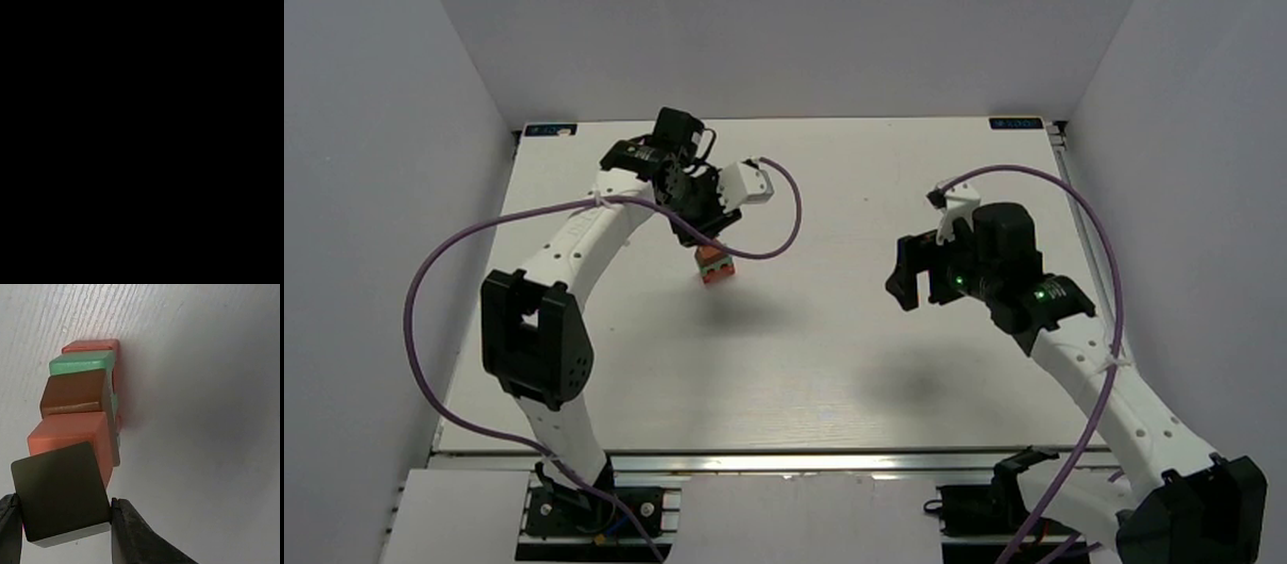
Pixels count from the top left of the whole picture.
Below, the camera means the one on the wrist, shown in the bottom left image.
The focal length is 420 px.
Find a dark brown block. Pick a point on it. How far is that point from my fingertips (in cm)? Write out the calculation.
Where the fingertips would meet: at (67, 507), depth ~ 14.9 cm
Dark brown block: at (61, 490), depth ~ 14.1 cm
Forward = object depth - fingertip depth = 14.1 - 14.9 = -0.8 cm
Right of the fingertips ~ -0.2 cm
Down from the fingertips ~ -0.6 cm
Total distance = sqrt(forward**2 + right**2 + down**2) = sqrt((-0.8)**2 + (-0.2)**2 + (-0.6)**2) = 1.0 cm
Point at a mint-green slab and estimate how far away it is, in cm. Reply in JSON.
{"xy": [82, 363], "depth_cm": 21.2}
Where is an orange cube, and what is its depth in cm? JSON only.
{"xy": [67, 433], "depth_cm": 17.2}
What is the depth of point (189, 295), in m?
0.243
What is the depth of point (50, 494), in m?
0.141
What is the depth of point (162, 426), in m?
0.277
